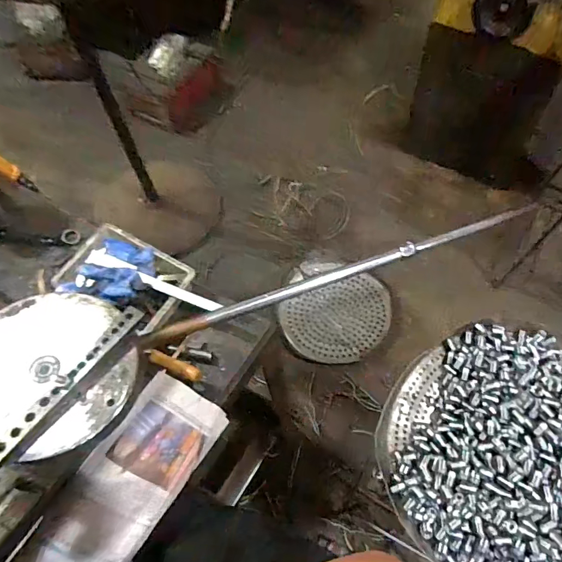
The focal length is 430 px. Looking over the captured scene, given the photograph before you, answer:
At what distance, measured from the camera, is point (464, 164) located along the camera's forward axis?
5.438ft

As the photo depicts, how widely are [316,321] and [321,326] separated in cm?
2.2

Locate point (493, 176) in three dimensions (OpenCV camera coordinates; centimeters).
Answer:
(80.6, -38.6, 163.2)

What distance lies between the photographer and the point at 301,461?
1238mm

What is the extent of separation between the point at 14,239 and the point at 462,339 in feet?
2.451

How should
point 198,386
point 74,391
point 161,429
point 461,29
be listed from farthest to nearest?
point 461,29, point 198,386, point 161,429, point 74,391

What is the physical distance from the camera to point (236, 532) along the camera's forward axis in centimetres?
107.2

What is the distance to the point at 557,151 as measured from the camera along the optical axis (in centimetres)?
150.7

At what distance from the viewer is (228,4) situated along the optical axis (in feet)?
7.908

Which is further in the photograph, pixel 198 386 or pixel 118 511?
pixel 198 386

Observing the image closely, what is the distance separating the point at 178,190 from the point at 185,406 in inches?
47.80

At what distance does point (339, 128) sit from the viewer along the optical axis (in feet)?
5.665

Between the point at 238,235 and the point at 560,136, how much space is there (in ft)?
3.809

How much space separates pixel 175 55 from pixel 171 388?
70.37 inches

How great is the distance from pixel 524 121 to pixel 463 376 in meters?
1.273

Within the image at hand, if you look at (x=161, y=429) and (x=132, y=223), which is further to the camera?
(x=132, y=223)

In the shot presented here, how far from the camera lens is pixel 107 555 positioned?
502mm

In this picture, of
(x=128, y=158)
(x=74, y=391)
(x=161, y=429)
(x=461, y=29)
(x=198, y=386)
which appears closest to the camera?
(x=74, y=391)

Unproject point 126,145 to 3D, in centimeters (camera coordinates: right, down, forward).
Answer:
(-49.6, -42.6, 156.3)

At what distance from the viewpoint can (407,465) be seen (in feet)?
1.847

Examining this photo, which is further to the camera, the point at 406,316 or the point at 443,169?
the point at 443,169

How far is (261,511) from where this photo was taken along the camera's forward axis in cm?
113.4

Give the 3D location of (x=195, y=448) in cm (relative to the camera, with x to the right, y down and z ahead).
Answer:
(-11.5, 22.8, 57.4)
